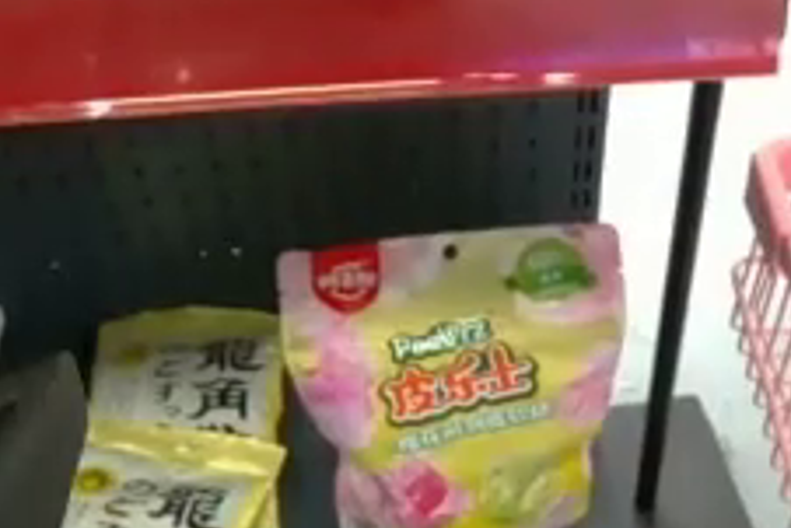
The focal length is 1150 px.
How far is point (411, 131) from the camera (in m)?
0.716
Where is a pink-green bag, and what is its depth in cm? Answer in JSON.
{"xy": [453, 403], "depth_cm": 59.3}
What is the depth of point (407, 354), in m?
0.574
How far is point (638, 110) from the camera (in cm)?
179.9
